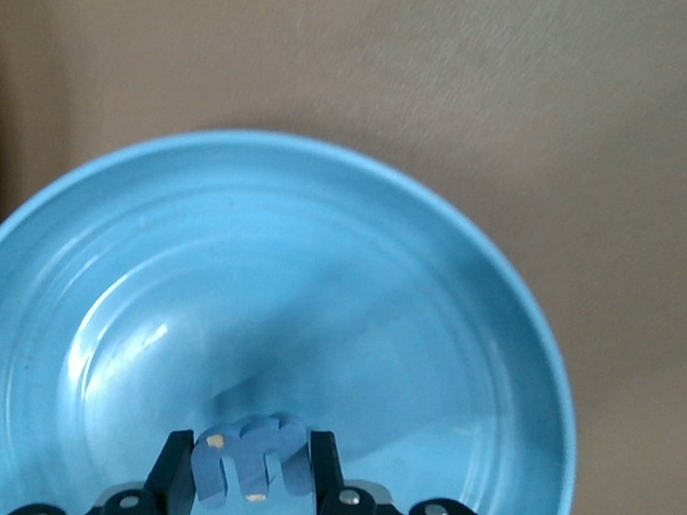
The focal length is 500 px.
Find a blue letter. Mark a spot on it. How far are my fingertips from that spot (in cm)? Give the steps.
Where the fingertips would meet: pixel (250, 456), depth: about 16.4 cm
Blue letter: pixel (251, 454), depth: about 14.4 cm
Ahead = object depth - fingertip depth = 14.4 - 16.4 = -2.0 cm
Right of the fingertips: about 0.2 cm
Down from the fingertips: about -0.8 cm
Total distance = sqrt(ahead^2 + right^2 + down^2) = sqrt((-2.0)^2 + 0.2^2 + (-0.8)^2) = 2.2 cm
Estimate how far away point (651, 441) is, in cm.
16.7
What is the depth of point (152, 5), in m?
0.155
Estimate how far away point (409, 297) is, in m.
0.158
